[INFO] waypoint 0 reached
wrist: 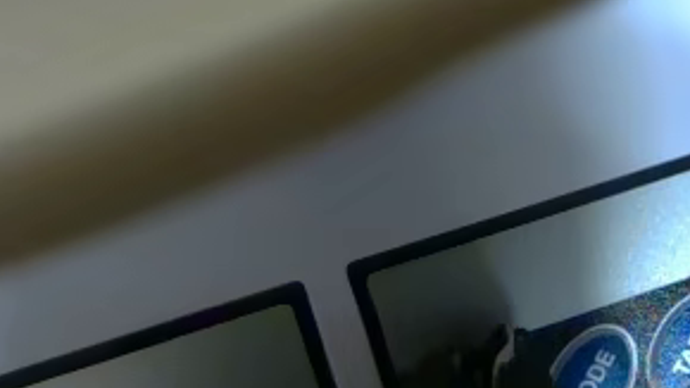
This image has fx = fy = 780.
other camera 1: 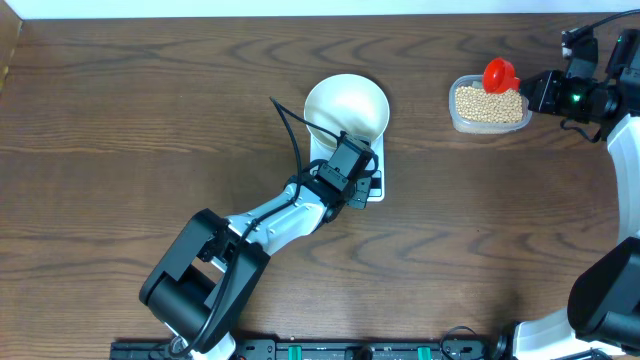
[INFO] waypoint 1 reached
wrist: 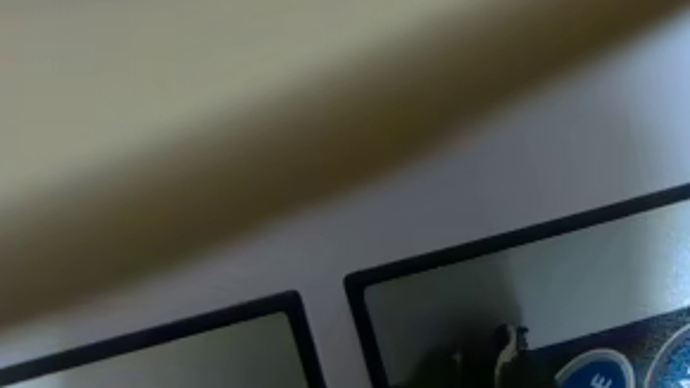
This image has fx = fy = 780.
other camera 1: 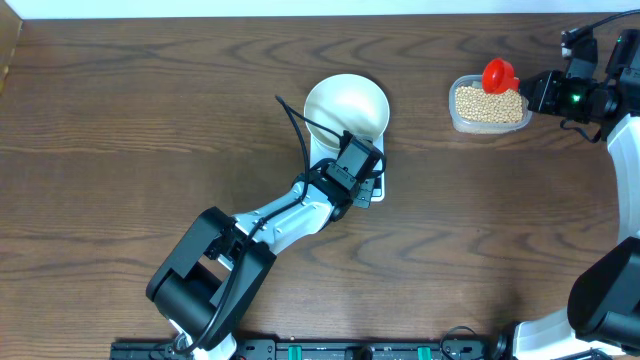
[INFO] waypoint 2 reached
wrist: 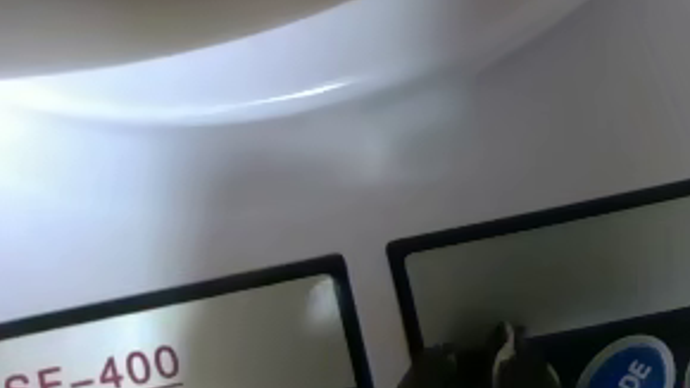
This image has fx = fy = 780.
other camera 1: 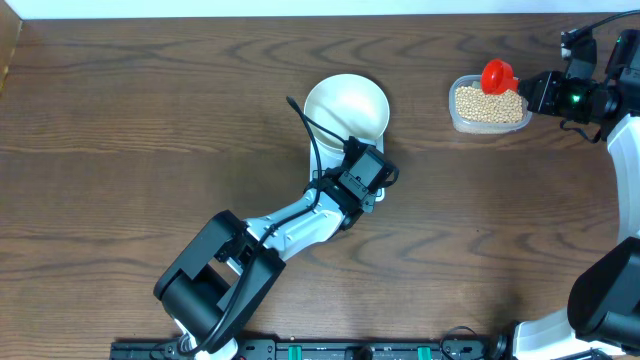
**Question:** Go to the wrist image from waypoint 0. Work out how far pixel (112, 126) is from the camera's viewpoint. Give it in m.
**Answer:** 0.100 m

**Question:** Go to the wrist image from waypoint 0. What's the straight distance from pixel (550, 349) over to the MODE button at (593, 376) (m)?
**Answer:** 0.007 m

